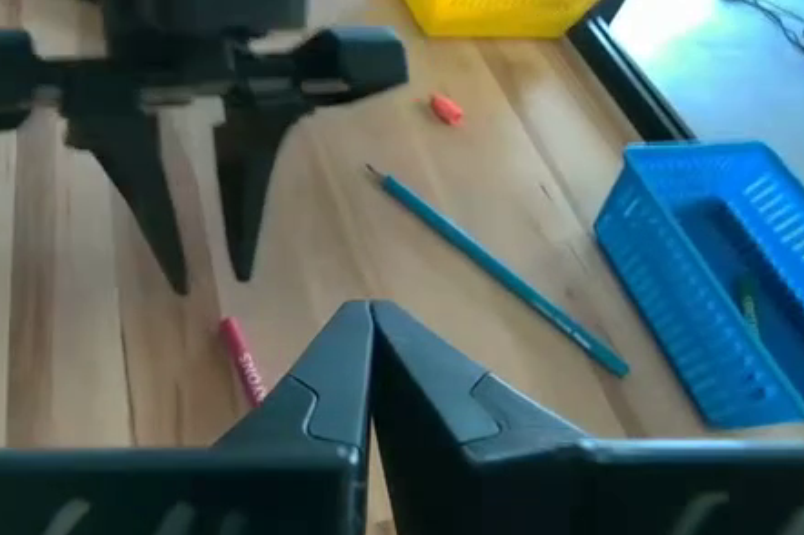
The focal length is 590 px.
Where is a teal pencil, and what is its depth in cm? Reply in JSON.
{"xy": [497, 272], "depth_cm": 31.0}
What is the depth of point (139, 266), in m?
0.271
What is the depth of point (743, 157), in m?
0.347
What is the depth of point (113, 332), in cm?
24.9
